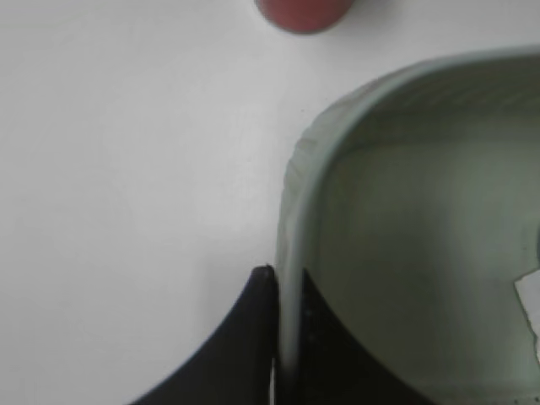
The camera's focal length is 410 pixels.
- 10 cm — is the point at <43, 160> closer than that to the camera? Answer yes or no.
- No.
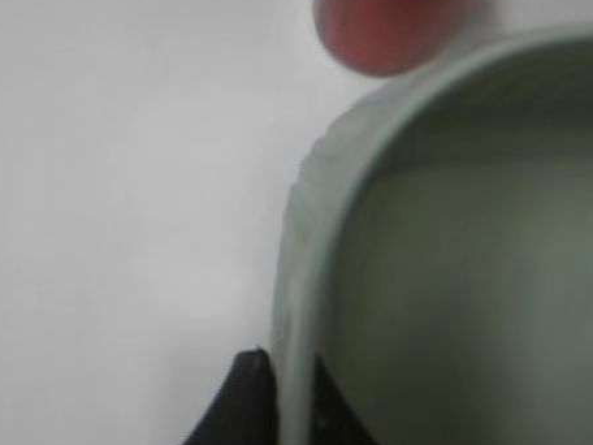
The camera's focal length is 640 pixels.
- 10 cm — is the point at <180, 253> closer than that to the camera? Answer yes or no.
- No.
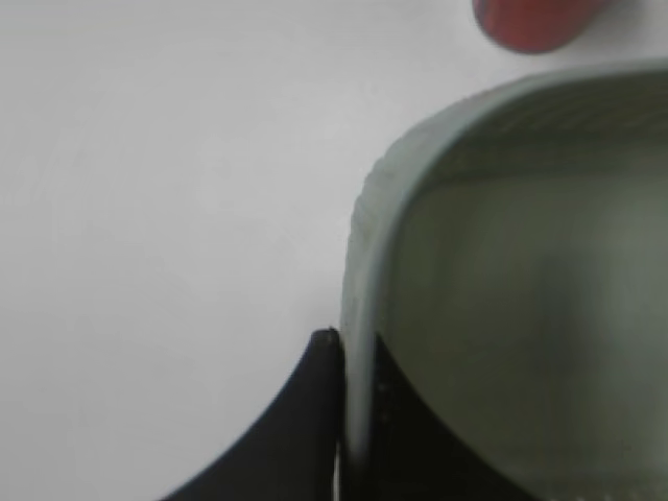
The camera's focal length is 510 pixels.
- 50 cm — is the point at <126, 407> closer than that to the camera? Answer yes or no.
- Yes.
